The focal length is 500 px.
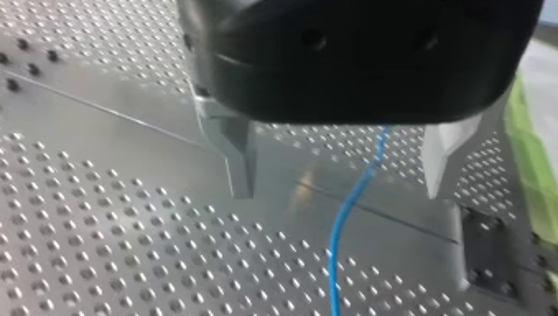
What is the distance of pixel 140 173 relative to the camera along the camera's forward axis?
0.408 metres

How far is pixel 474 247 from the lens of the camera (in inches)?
17.45

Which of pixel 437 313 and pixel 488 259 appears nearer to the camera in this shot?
pixel 437 313

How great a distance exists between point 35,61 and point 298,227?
29.3 centimetres

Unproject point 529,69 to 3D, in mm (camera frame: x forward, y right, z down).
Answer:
(846, 431, -152)

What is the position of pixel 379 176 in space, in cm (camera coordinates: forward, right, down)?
(49.3, 10.0, 1.9)

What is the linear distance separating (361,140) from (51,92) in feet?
0.988

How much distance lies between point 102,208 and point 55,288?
0.072 m

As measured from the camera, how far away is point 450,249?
1.443 ft

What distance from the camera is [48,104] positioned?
0.441m

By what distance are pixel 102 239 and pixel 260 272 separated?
112 mm

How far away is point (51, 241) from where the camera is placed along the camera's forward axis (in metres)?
0.341

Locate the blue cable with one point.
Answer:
(333, 278)

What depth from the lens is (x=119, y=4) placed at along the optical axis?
60.9cm

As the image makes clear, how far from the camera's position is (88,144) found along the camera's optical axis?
1.372 ft

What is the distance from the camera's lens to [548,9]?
1.024 m

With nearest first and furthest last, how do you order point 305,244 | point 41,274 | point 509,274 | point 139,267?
point 41,274
point 139,267
point 305,244
point 509,274

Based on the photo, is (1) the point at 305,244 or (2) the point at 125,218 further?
(1) the point at 305,244
